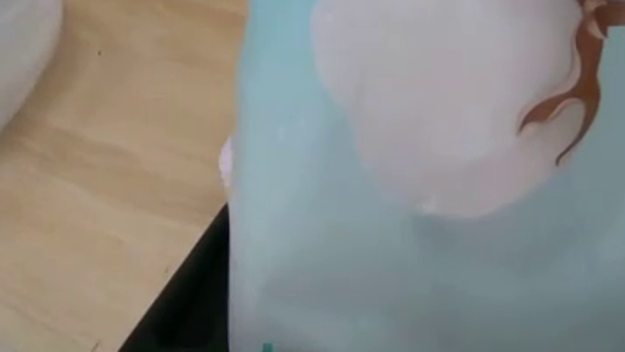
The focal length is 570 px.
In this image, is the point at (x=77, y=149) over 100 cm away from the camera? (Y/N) N
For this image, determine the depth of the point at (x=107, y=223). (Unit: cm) 35.7
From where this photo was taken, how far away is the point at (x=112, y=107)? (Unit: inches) 16.7
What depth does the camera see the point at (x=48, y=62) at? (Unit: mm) 431
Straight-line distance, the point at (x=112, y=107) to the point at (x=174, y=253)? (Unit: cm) 14.1
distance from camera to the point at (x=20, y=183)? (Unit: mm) 391
